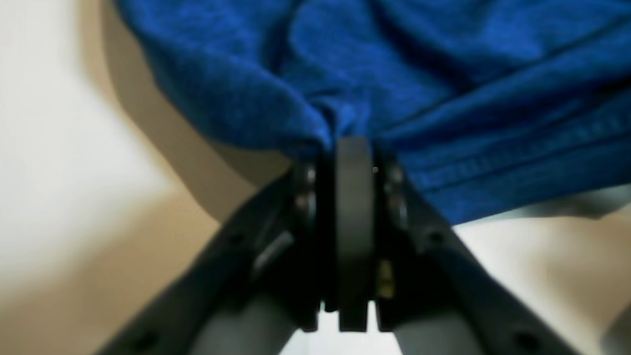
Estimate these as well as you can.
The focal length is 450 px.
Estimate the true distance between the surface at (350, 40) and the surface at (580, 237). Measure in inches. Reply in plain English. The straight-line distance between the surface at (350, 40) and the surface at (580, 237) is 4.7 inches.
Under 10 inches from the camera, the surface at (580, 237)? Yes
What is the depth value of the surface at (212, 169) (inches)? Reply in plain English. The range from the camera to the surface at (212, 169) is 5.9 inches.
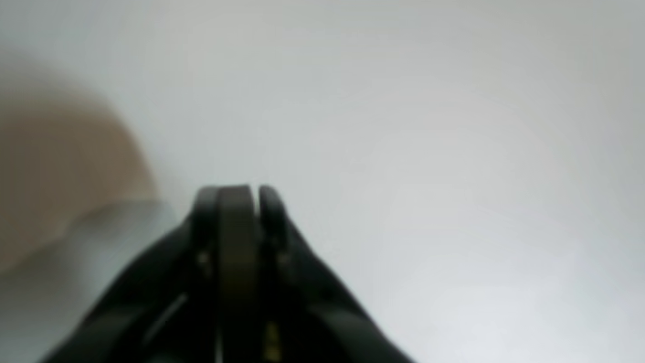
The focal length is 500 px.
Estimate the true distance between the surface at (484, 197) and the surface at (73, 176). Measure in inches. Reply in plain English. The straight-line distance between the surface at (484, 197) and the surface at (73, 176) is 5.1 inches.
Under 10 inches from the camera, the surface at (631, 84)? Yes
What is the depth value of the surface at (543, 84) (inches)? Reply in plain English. The range from the camera to the surface at (543, 84) is 6.8 inches.
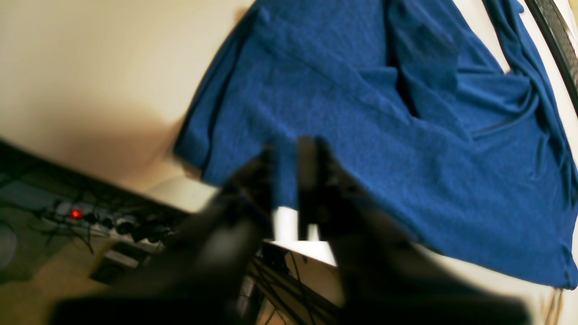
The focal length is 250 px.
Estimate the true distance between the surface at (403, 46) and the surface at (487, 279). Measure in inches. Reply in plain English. The straight-line distance between the surface at (403, 46) and the surface at (487, 279) is 11.2 inches.
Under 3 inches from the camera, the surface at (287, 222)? No
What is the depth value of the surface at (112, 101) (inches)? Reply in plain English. The range from the camera to the surface at (112, 101) is 5.9 inches.
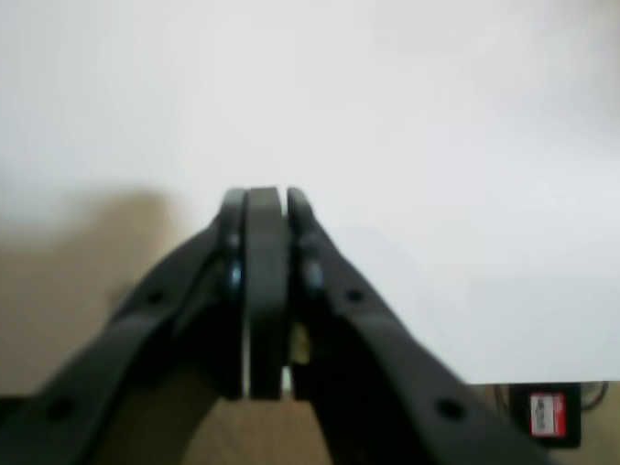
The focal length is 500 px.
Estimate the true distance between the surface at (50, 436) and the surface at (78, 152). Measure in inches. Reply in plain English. The straight-line distance between the surface at (50, 436) and the surface at (78, 152) is 5.0 inches.
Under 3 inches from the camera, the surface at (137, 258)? No
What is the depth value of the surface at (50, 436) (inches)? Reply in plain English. The range from the camera to the surface at (50, 436) is 2.2 inches.
